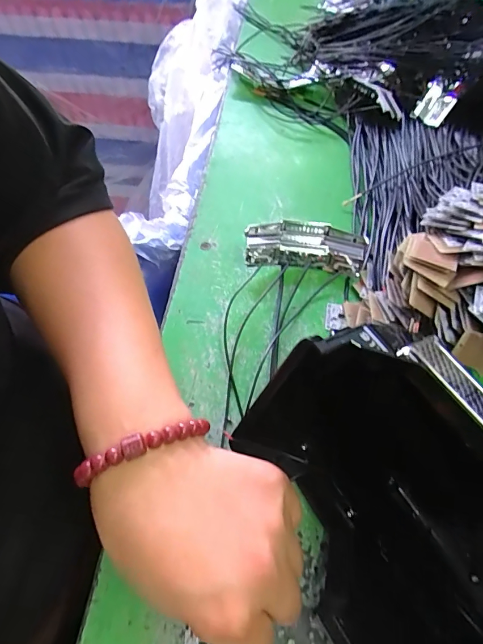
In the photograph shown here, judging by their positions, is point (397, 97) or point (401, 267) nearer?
point (401, 267)

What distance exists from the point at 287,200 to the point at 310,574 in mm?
310

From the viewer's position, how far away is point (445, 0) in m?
0.413

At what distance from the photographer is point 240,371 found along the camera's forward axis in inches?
11.67

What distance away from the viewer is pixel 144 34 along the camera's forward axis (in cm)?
80.6

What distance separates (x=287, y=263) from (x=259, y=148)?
0.169m

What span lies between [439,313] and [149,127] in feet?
2.989

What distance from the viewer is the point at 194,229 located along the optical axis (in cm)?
36.8

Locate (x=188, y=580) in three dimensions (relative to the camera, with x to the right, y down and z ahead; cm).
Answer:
(-2.1, 10.2, 15.9)

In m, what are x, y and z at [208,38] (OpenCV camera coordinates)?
(-0.046, -0.396, 0.560)

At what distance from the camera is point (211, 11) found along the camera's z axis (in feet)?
1.892

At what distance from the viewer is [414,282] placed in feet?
0.922

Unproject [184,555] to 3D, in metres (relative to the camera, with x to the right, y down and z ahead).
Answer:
(-0.023, 0.095, 0.162)

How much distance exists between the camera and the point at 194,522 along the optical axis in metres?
0.168

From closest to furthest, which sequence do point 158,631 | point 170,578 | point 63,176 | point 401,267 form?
point 170,578, point 158,631, point 63,176, point 401,267

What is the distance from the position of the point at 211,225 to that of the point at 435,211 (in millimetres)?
188

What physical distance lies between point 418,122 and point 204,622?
466 millimetres

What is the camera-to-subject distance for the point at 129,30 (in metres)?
0.809

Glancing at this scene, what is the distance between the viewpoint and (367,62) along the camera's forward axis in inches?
17.97

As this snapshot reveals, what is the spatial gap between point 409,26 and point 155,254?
36.5 cm

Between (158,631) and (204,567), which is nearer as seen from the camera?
(204,567)

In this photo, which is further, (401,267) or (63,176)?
(401,267)

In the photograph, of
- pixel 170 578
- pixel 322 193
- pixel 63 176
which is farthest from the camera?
pixel 322 193
